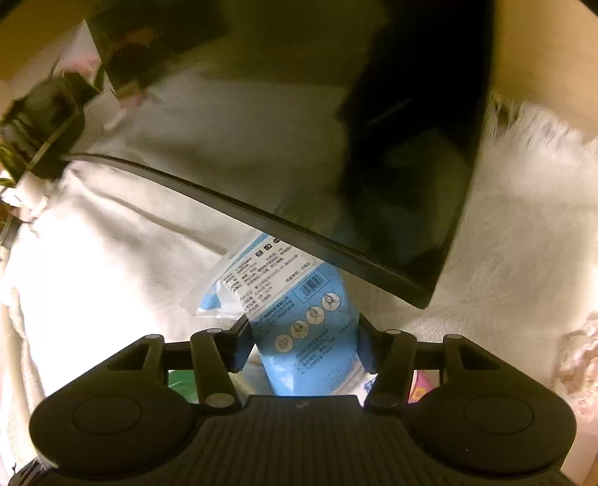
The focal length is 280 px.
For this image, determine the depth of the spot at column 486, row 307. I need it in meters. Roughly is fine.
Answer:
Around 0.15 m
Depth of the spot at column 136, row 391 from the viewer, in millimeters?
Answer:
Around 51 mm
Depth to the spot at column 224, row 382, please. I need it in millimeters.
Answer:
Around 61 mm
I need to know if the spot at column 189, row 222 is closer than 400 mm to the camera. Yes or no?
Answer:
Yes
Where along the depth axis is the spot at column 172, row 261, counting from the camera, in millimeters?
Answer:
Around 214 mm
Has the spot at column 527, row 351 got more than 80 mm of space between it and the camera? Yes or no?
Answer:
Yes
